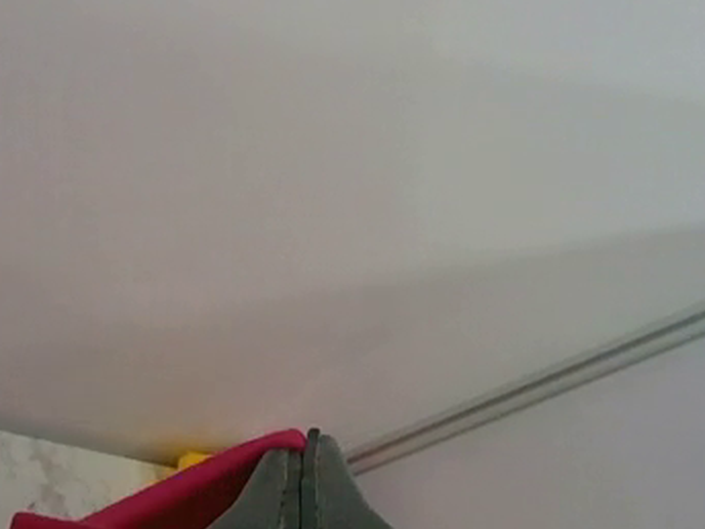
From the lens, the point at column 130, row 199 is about 20.0 in away.
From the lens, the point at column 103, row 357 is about 26.3 in away.
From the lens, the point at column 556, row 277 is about 29.5 in away.
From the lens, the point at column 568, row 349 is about 35.7 in away.
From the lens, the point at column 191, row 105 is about 17.9 in away.
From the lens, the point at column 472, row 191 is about 23.5 in away.
